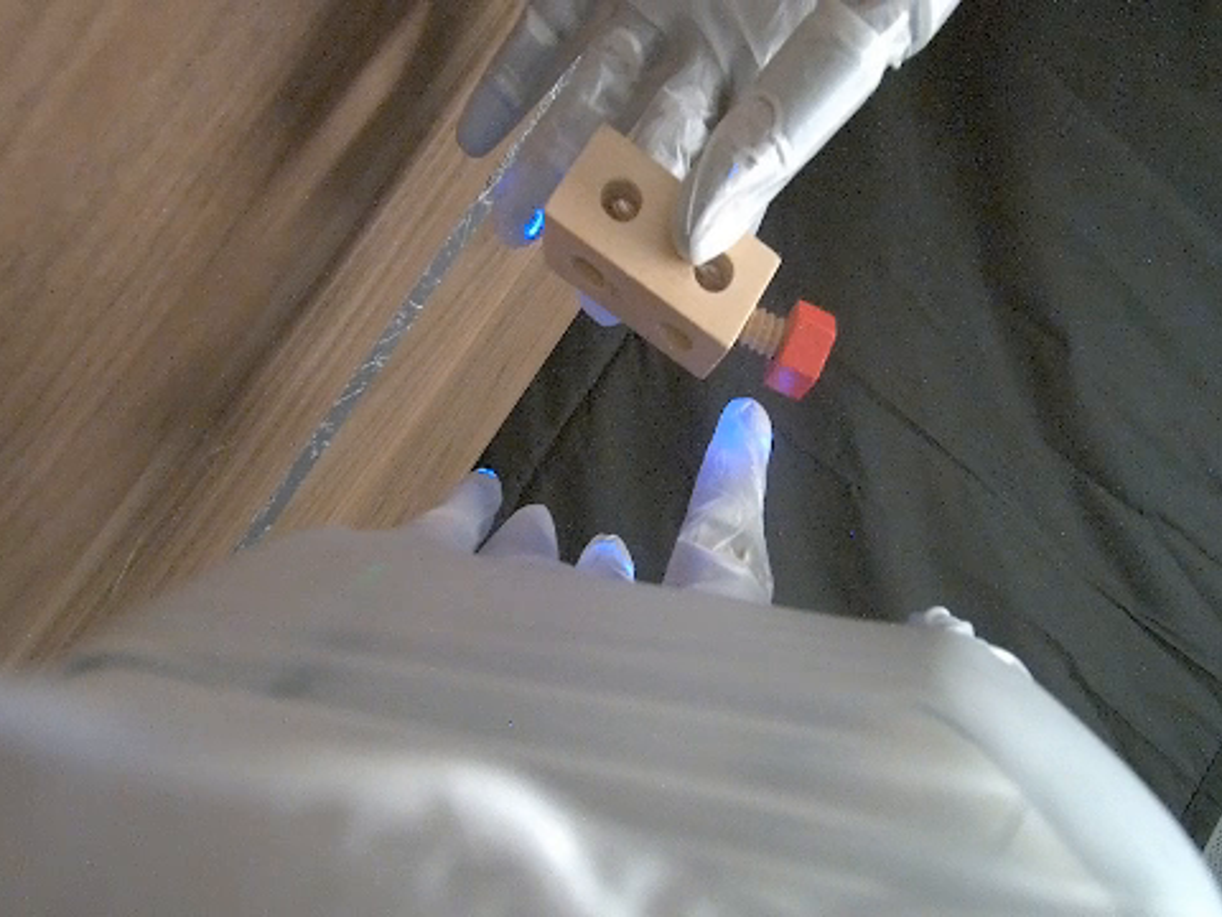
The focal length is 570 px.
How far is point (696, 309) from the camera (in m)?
0.151
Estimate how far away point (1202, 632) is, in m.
0.598
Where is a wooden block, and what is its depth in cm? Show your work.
Location: (683, 304)
Edges: (564, 184), (744, 321)
Span in the image = sqrt((744 - 564)^2 + (321 - 184)^2) = 226 px
Physical span: about 5.9 cm
Distance from the camera = focal length * physical span / span in the image = 570 * 5.9 / 226 = 14.9 cm
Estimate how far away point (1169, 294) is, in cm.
62.7
